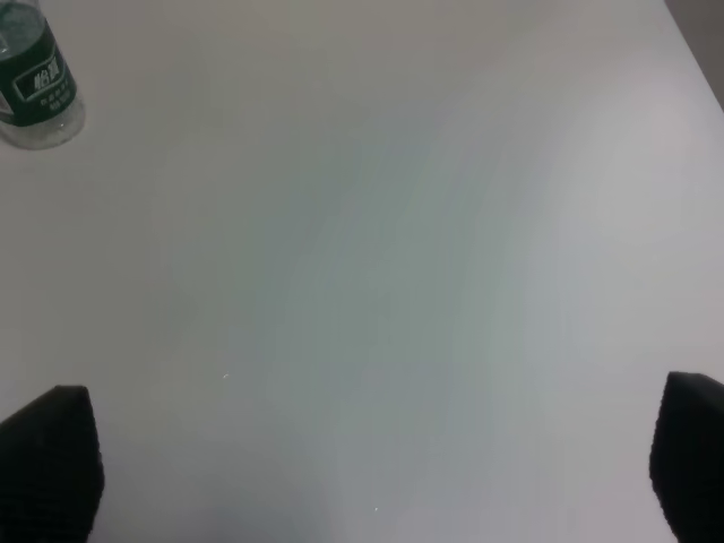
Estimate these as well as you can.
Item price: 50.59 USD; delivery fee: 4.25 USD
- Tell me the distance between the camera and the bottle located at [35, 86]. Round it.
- It's 41 centimetres away.
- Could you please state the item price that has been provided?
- 50.59 USD
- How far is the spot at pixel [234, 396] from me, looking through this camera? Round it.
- The depth is 35 centimetres.
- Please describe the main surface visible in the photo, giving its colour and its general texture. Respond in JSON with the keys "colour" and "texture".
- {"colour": "white", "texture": "smooth"}
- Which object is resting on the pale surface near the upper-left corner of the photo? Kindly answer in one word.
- Bottle
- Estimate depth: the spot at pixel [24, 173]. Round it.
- Close to 44 centimetres.
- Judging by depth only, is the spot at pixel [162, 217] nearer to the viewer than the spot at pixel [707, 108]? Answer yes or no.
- Yes.
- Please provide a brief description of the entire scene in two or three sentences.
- The photo shows a smooth, pale surface that is almost entirely empty. A clear bottle with a green label bearing white characters is partly visible in the upper-left corner. Two black gripper fingers extend into view at the lower-left and lower-right edges.
